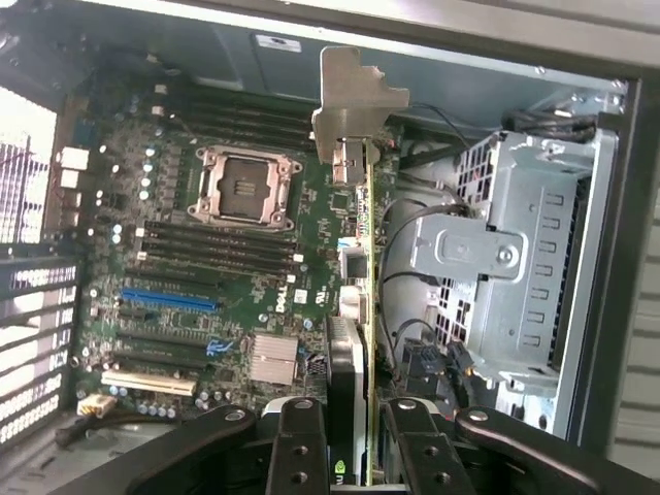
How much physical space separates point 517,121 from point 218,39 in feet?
0.80

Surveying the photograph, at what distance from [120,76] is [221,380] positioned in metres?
0.30

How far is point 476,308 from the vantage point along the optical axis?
0.32 meters

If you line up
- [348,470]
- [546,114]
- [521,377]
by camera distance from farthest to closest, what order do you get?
[546,114] → [521,377] → [348,470]

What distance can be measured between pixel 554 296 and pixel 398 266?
0.14 m

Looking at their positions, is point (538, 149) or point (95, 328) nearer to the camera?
point (538, 149)

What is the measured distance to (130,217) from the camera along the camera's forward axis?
0.39 meters

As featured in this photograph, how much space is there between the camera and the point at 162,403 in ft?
1.29

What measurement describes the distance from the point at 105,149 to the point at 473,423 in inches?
15.95

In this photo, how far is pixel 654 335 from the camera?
0.41 meters

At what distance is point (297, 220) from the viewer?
39.4 centimetres

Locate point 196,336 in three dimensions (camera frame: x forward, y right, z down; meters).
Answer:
(0.394, -0.129, 0.082)

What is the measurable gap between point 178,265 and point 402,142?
0.817 feet

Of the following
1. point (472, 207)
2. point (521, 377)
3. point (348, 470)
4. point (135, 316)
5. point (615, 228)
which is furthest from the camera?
point (135, 316)

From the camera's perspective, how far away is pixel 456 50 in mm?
245

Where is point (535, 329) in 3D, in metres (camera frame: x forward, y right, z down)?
(0.322, 0.165, 0.062)

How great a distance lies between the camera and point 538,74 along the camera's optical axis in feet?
0.81

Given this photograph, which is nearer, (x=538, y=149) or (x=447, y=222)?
(x=538, y=149)

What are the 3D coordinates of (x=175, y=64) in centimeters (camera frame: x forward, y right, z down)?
(35.4, -13.5, -16.5)

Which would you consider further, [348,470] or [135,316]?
[135,316]

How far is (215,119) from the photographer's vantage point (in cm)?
38.7

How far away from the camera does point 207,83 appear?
1.261 feet

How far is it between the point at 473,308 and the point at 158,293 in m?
0.29
